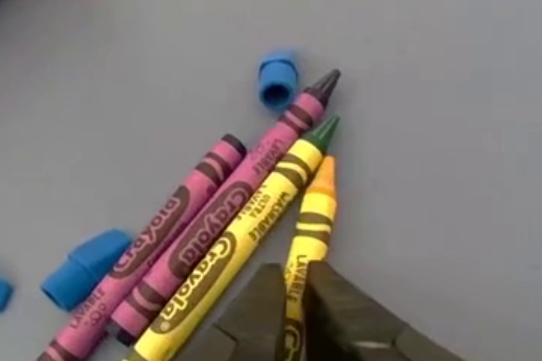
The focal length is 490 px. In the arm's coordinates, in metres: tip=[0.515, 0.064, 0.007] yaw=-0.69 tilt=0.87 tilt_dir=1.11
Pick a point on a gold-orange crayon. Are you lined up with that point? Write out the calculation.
Gold-orange crayon: pixel (314, 200)
Where the gripper would land if it went straight down: (305, 298)
Error right in the image ≈ 0.004 m
Error up in the image ≈ 0.023 m
Image right, in the arm's axes = (cos(yaw), sin(yaw)) = (cos(-0.69), sin(-0.69)) = (0.771, -0.637)
Image up, in the arm's axes = (-sin(yaw), cos(yaw)) = (0.637, 0.771)
Move = error right × image right + error up × image up = 0.004 × (0.771, -0.637) + 0.023 × (0.637, 0.771) = (0.018, 0.015) m
New position = tip + move = (0.515, 0.064) + (0.018, 0.015) = (0.533, 0.079) m
Length of the move = √(0.018² + 0.015²) = 0.023 m
Lined up (within 0.02 m)? 0.023 ≥ 0.02, so no
